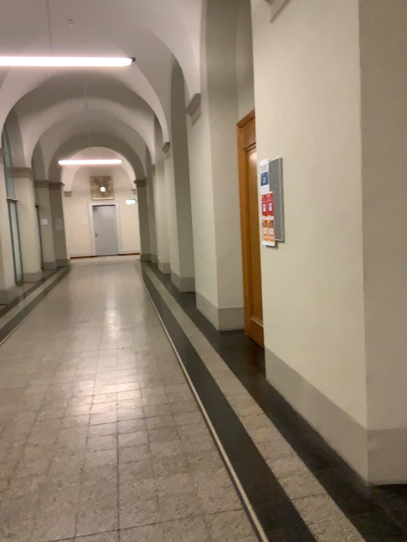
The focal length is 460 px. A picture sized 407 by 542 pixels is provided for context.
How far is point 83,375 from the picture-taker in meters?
4.33

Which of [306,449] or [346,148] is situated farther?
[306,449]

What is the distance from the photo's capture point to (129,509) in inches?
91.6

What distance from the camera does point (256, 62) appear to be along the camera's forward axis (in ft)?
12.1

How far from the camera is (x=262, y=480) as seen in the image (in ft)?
8.20

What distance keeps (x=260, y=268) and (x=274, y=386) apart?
3.31 ft

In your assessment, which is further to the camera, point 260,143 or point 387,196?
point 260,143

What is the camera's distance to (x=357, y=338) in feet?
7.90

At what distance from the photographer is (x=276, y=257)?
141 inches

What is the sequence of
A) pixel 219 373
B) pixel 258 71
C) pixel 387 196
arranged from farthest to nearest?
pixel 219 373 > pixel 258 71 > pixel 387 196

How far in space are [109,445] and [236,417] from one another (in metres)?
0.90

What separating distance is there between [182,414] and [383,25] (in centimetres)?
272

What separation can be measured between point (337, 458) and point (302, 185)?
1650mm

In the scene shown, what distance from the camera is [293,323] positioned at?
10.8 feet

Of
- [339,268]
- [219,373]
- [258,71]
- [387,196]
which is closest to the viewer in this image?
[387,196]

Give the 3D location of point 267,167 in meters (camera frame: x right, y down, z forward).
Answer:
(0.49, -0.80, 3.55)

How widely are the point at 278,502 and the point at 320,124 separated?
6.67 feet

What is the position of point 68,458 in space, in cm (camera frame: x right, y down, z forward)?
(-82, 114, 284)

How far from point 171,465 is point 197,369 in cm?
172

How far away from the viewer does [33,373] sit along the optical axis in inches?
176

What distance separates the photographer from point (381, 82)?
7.23ft

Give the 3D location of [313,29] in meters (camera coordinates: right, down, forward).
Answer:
(0.63, -1.39, 2.63)
